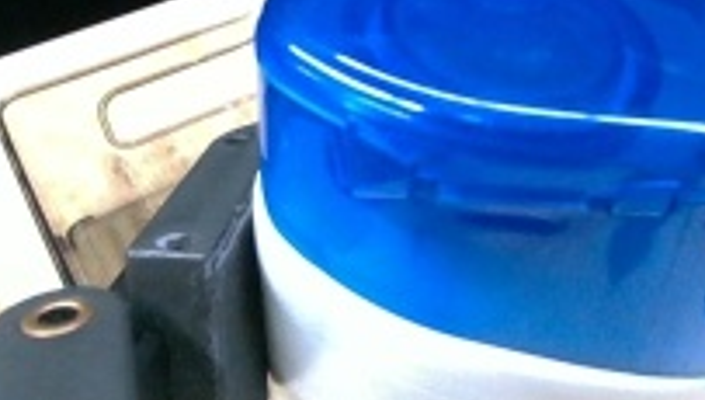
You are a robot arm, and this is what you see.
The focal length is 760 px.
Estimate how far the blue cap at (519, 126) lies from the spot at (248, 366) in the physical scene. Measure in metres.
0.042

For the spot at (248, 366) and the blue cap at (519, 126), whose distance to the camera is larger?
spot at (248, 366)

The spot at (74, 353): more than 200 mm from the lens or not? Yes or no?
no

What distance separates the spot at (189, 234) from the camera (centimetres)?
7.6

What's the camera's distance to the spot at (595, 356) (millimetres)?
68

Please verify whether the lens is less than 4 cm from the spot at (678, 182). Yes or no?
no

